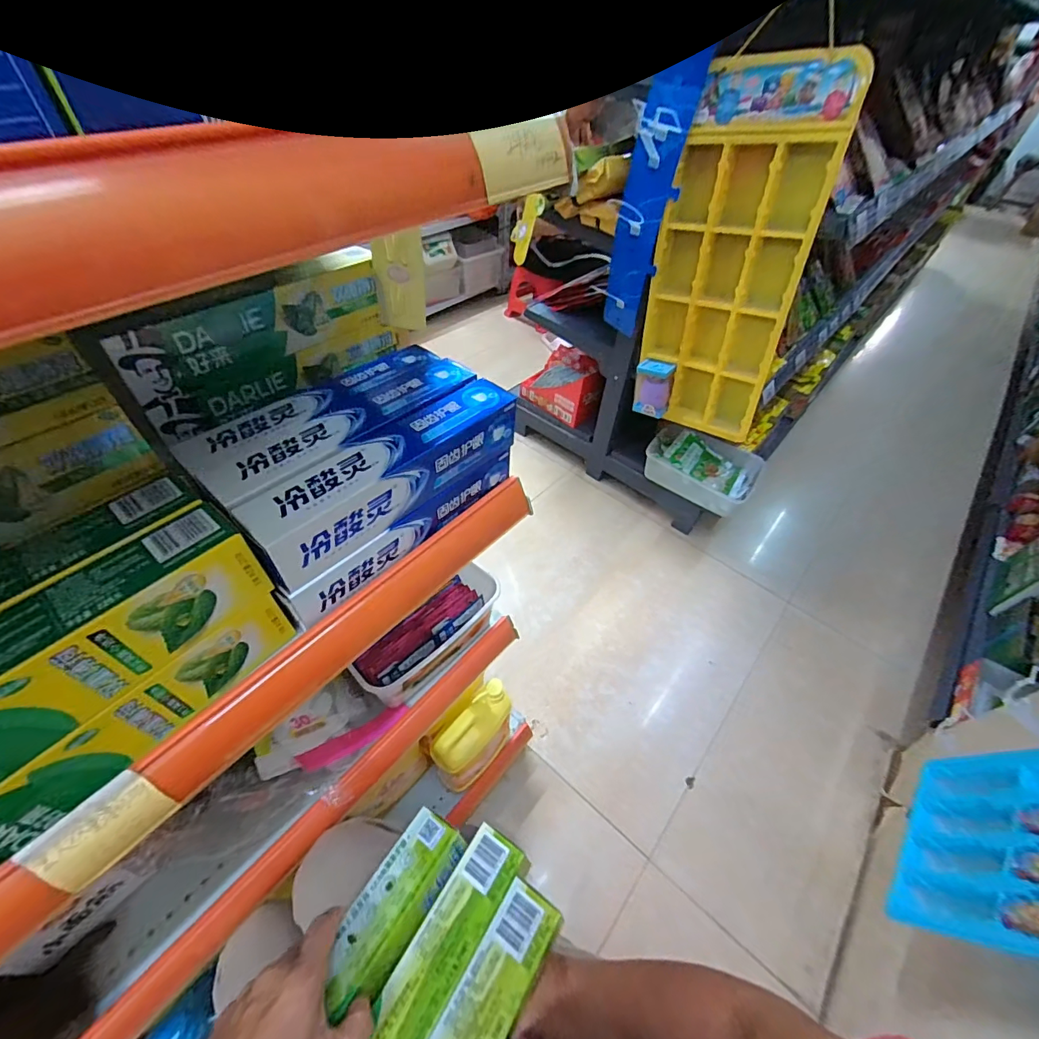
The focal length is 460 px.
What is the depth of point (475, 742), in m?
0.785
